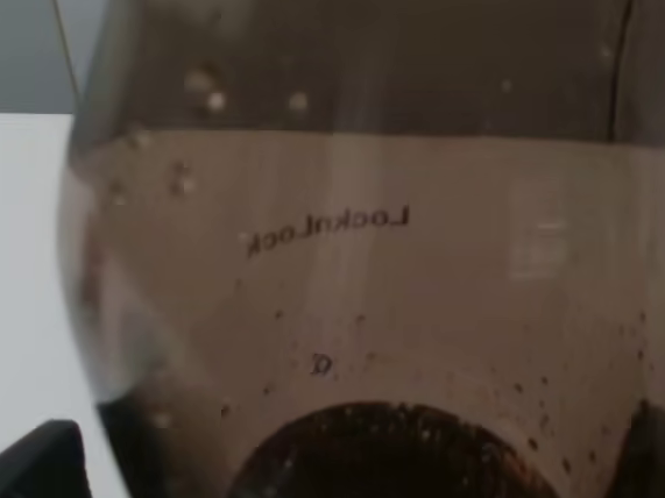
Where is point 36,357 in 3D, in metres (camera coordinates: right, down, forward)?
(-0.110, 0.040, 0.265)

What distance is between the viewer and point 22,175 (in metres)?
0.353

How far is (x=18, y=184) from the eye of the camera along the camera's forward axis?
34.7cm

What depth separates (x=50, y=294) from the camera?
0.953 ft

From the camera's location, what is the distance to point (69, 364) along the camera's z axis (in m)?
0.263

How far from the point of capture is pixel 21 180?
0.350m

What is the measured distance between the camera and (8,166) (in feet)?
1.175

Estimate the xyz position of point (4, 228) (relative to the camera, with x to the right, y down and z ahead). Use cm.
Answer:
(-14.7, -0.9, 32.2)

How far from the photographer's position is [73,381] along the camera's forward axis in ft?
0.842

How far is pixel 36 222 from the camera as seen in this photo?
1.067 feet

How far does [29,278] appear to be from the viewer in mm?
297
